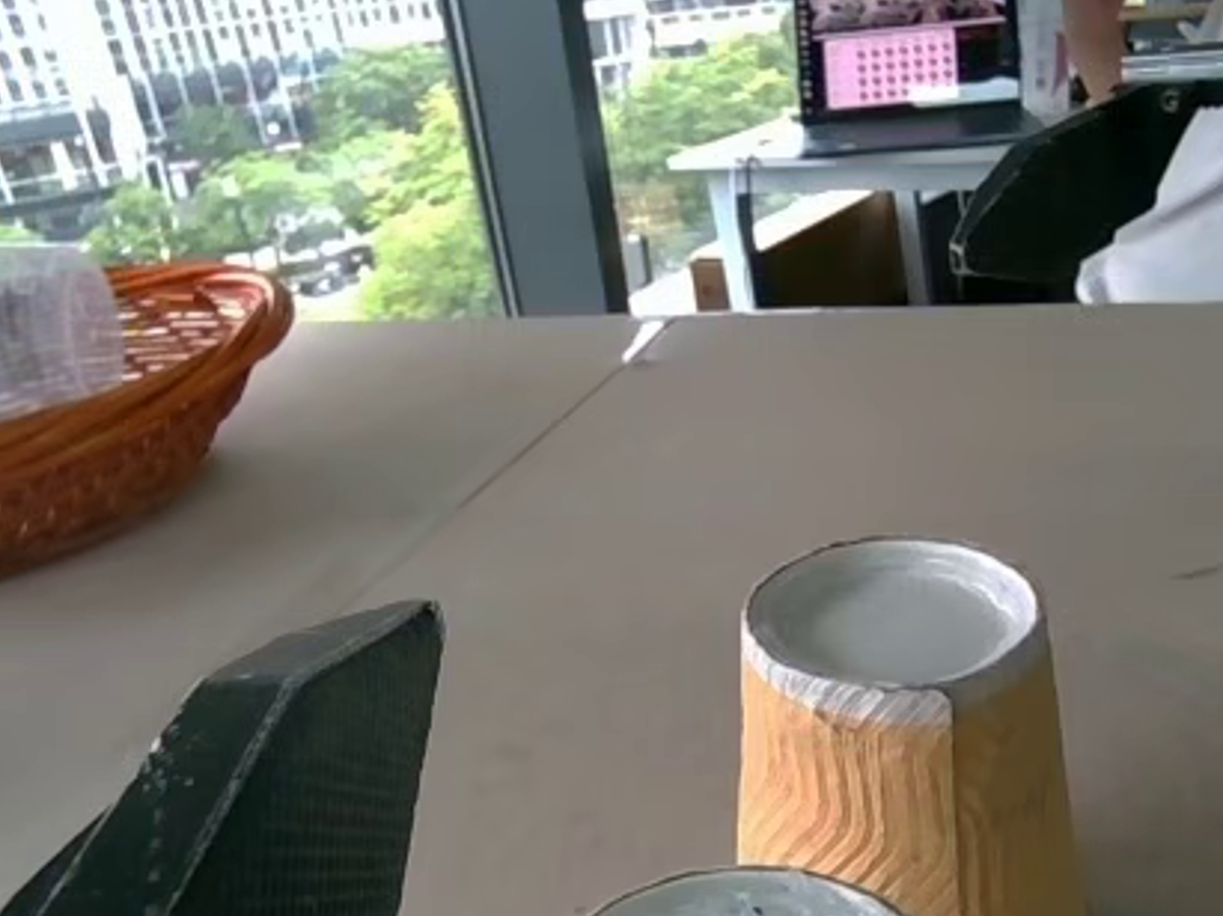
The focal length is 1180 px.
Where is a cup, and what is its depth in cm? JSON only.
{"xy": [903, 753], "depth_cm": 19.2}
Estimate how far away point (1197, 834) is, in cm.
25.9
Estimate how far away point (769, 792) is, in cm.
21.5
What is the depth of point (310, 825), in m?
0.073
